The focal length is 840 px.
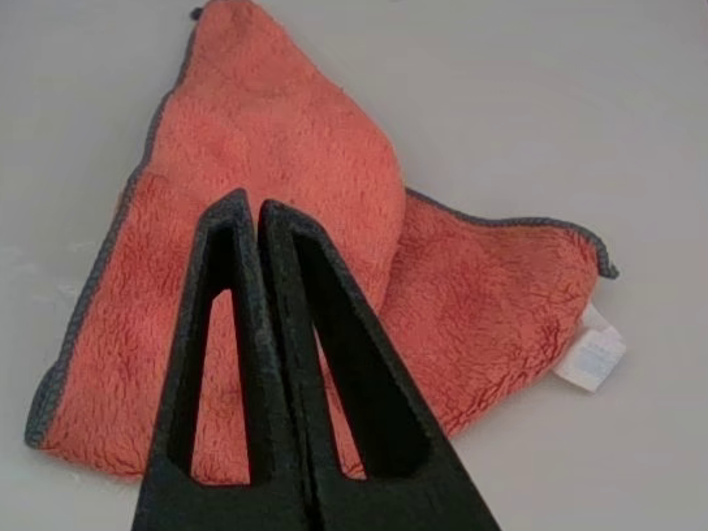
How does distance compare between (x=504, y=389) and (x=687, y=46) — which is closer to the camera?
(x=504, y=389)

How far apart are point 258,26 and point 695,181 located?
0.187 meters

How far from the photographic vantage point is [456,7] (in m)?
0.385

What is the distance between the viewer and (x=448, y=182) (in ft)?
1.120

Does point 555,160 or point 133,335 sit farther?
point 555,160

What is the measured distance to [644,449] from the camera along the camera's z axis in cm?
30.7

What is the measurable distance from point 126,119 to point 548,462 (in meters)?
0.204

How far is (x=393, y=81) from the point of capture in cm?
36.0

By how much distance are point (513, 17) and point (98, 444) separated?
0.259 metres

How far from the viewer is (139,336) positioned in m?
0.254

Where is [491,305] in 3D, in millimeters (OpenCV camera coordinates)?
(44, 13, 294)

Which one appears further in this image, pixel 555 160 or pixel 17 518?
pixel 555 160

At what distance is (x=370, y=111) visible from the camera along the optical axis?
1.150 ft

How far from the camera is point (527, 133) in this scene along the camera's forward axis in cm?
36.0

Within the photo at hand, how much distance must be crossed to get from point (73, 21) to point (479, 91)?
0.580 feet

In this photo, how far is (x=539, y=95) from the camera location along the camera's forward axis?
37.0cm

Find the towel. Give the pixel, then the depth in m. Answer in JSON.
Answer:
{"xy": [263, 109], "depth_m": 0.301}

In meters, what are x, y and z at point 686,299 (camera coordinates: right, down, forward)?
(0.121, 0.013, 0.338)
